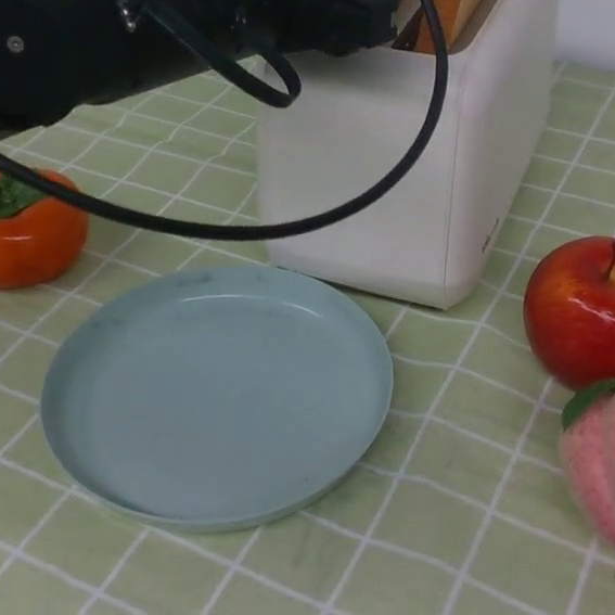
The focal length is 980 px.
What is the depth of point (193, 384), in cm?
55.2
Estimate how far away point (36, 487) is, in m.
0.505
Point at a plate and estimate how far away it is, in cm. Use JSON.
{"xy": [216, 396], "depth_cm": 54.5}
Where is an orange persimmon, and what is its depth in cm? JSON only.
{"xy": [13, 233], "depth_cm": 59.5}
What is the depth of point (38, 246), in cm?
60.1
